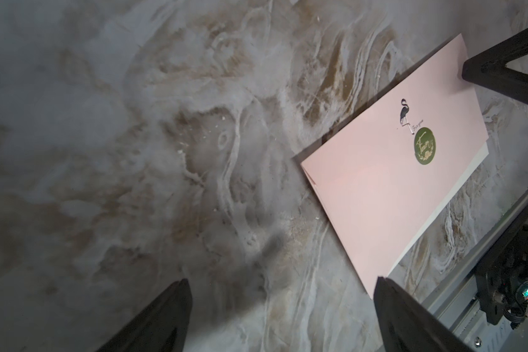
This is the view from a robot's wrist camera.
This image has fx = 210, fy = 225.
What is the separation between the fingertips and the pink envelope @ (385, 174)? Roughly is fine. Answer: That's about 12 centimeters.
